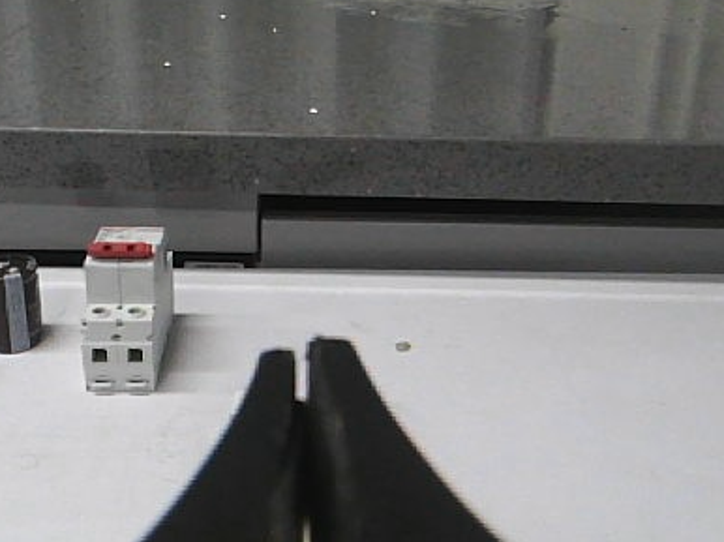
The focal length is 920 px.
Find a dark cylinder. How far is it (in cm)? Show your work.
Position in the image: (8, 274)
Edges: (6, 256), (16, 351)
Span in pixels = sqrt((16 - 6)**2 + (351 - 256)**2) = 96 px
Real span ~ 5.0 cm
Depth = focal length * real span / span in pixels = 920 * 5.0 / 96 = 47.9 cm
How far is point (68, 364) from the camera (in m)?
0.481
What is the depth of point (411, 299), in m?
0.548
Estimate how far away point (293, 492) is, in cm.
8.2
